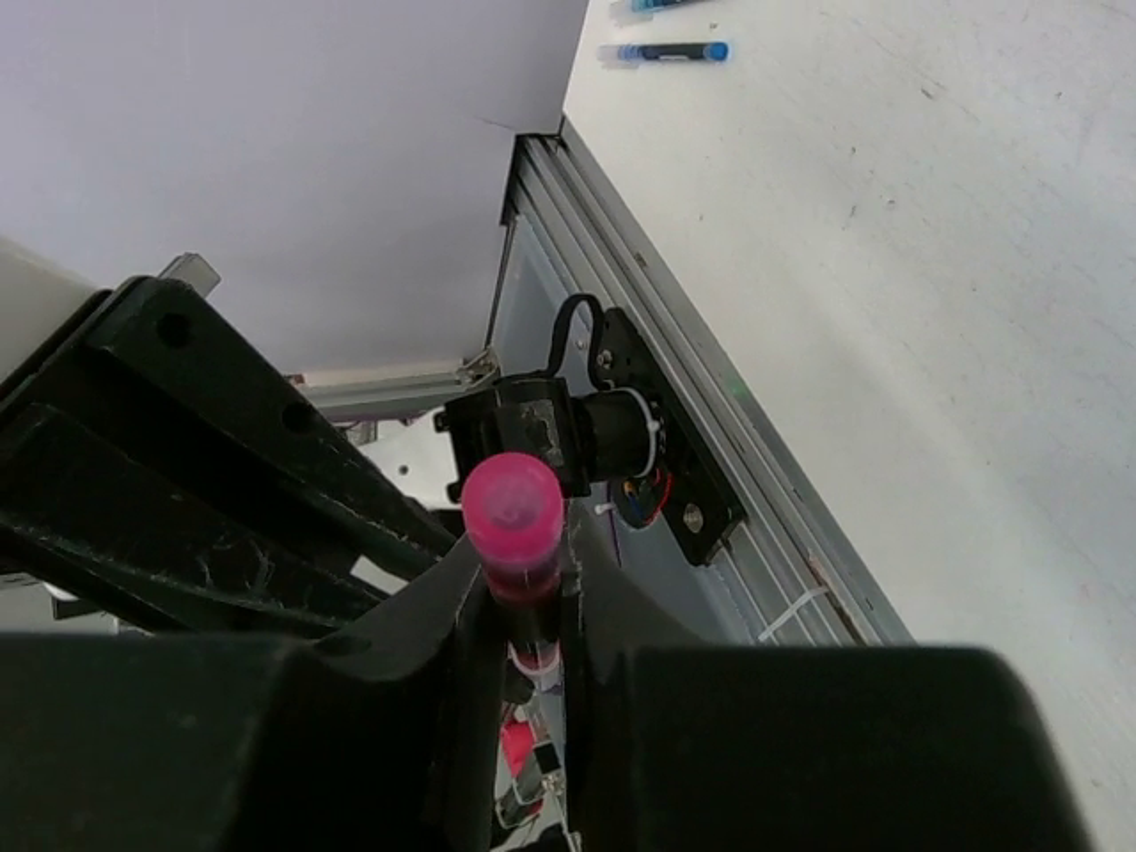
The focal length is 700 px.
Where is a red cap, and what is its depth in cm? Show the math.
Position in the image: (515, 504)
Edges: (465, 528), (563, 528)
Span in the image = 563 − 465 = 98 px
Real span ≈ 1.2 cm
Distance from the camera = focal length × real span ÷ span in the image = 700 × 1.2 ÷ 98 = 8.6 cm
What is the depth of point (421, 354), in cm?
81.0
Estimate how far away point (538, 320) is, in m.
0.688
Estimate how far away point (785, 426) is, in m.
0.386
